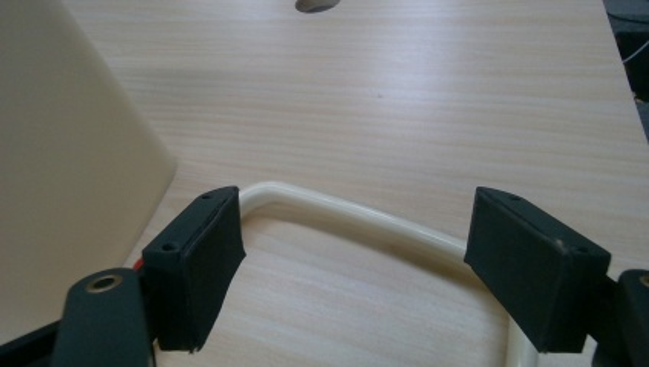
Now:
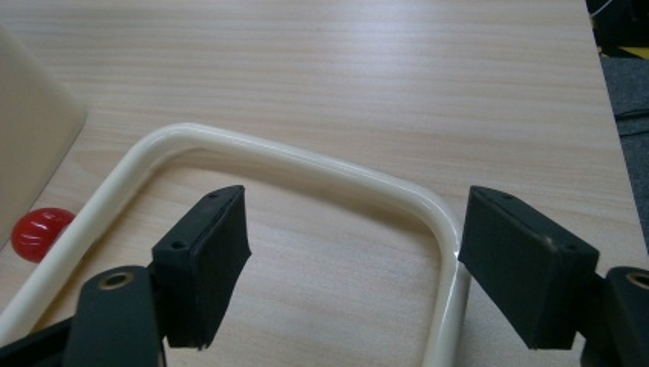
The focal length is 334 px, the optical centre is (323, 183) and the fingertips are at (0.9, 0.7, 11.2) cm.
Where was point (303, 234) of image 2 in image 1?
[377, 286]
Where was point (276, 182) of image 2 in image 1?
[349, 236]
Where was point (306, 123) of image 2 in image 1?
[374, 182]
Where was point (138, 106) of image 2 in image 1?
[221, 159]
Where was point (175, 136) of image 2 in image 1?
[259, 191]
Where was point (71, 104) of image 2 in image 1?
[167, 157]
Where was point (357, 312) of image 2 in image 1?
[430, 362]
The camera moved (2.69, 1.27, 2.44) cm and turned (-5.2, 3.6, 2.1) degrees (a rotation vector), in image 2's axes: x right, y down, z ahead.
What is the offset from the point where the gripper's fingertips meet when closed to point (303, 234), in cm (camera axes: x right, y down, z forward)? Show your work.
In image 1: (377, 286)
Lens distortion: small
Without the rotation = (377, 286) rotated by (5.2, -3.6, -2.1) degrees = (358, 251)
Parallax in x = 358 - 303 = 55 px
Pixels from centre = 358 - 323 = 35 px
Depth = (focal length * move right - pixels from centre * move ahead) / parallax = (334 * 2.69 - 35 * 2.44) / 55 = (898.46 - 85.4) / 55 = 813.06 / 55 = 14.8 cm
Right of the camera = (x - centre x) * depth / focal length = (303 - 323) * 14.8 / 334 = -0.9 cm
Down from the camera = (y - centre y) * depth / focal length = (234 - 183) * 14.8 / 334 = 2.3 cm
Offset = (right, down, depth) - fingertips = (-0.9, 2.3, 14.8) - (0.9, 0.7, 11.2) = (-1.8, 1.6, 3.6) cm
Is that point where the fingertips would close? no
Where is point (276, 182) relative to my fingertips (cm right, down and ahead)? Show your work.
In image 1: (349, 236)
Lens distortion: small
Without the rotation = (349, 236) rotated by (5.2, -3.6, -2.1) degrees = (329, 205)
Parallax in x = 329 - 276 = 53 px
Pixels from centre = 329 - 323 = 6 px
Depth = (focal length * move right - pixels from centre * move ahead) / parallax = (334 * 2.69 - 6 * 2.44) / 53 = (898.46 - 14.64) / 53 = 883.82 / 53 = 16.7 cm
Right of the camera = (x - centre x) * depth / focal length = (276 - 323) * 16.7 / 334 = -2.4 cm
Down from the camera = (y - centre y) * depth / focal length = (182 - 183) * 16.7 / 334 = 0.0 cm
Offset = (right, down, depth) - fingertips = (-2.4, 0.0, 16.7) - (0.9, 0.7, 11.2) = (-3.3, -0.7, 5.5) cm
Is that point where the fingertips would close? no
